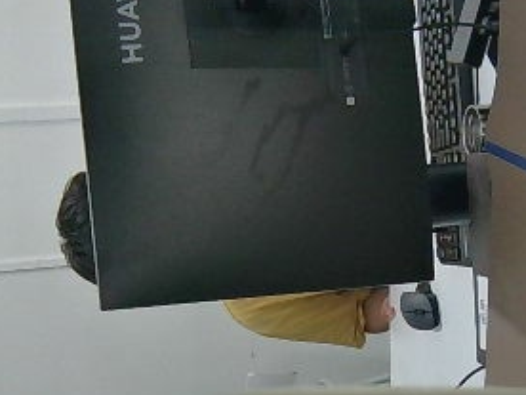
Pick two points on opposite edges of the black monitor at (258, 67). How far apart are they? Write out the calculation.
Actual size ≈ 31.5 cm
Edge pixels: (78, 84), (414, 54)
Size in the image = √((414 − 78)² + (84 − 54)²) = 337 px
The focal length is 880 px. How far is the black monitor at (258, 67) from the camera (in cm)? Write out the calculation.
Depth = focal length × actual size ÷ size in the image = 880 × 31.5 ÷ 337 = 82.3 cm
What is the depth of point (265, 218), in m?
0.81
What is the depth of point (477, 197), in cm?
91.2
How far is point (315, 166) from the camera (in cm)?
83.0
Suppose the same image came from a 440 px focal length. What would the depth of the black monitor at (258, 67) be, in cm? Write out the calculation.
Depth = focal length × actual size ÷ size in the image = 440 × 31.5 ÷ 337 = 41.1 cm
